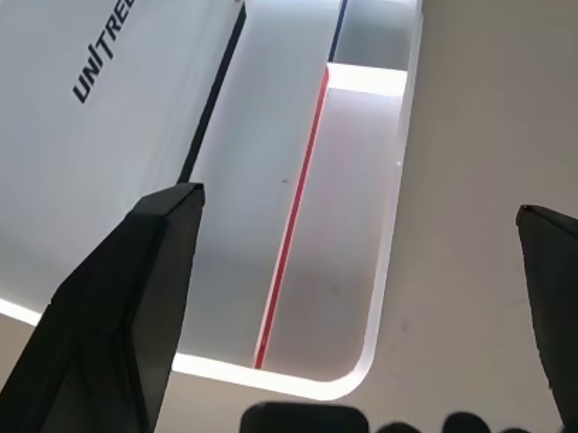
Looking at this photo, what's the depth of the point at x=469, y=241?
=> 21.6 cm.
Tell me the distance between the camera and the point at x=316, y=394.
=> 19.3 cm.
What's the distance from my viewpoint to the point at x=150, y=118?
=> 22.4 cm.
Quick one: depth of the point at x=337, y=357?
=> 19.9 cm.
